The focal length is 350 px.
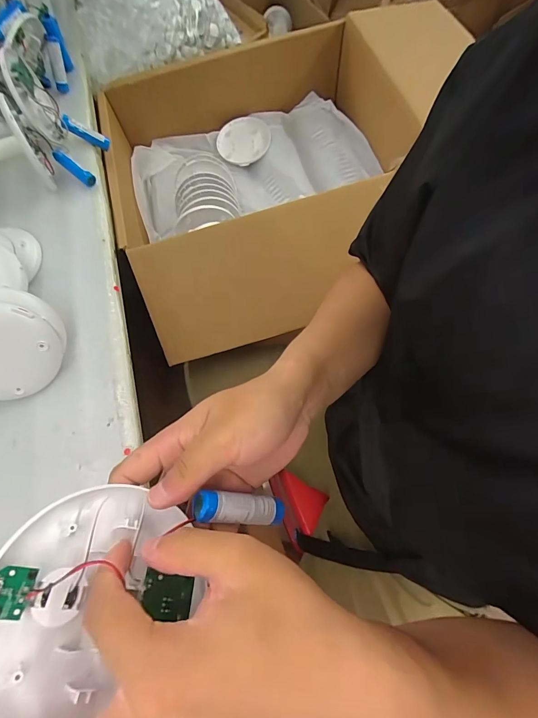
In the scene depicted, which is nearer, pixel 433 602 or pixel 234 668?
pixel 234 668

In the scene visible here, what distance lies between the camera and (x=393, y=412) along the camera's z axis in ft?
1.094

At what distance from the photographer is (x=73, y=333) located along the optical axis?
425mm

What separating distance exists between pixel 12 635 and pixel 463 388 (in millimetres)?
285

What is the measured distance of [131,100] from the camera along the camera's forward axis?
2.273ft

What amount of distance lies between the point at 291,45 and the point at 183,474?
2.560 ft

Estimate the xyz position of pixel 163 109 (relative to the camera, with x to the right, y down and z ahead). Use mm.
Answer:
(-222, -523, 737)

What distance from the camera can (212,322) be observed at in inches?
21.01

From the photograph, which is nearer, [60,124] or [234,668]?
[234,668]

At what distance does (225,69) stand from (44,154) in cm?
38.3

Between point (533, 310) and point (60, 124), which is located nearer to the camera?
point (533, 310)

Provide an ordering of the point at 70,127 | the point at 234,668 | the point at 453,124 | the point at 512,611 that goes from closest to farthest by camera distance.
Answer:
the point at 234,668 < the point at 453,124 < the point at 512,611 < the point at 70,127

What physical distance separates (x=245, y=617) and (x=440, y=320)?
0.207 m

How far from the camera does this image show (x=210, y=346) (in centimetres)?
53.0

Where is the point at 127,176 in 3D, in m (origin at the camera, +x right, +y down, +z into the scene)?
(-0.257, -0.330, 0.634)

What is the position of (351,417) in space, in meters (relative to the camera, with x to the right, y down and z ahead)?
(0.095, 0.069, 0.404)

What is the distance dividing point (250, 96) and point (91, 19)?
0.309 m

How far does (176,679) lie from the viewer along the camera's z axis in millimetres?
126

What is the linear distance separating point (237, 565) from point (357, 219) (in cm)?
47.5

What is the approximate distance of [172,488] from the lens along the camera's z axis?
198 millimetres

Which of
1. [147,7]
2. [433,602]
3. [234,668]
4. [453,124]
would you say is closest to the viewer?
[234,668]

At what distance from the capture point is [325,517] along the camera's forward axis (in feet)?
1.719

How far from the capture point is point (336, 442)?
43.4 cm
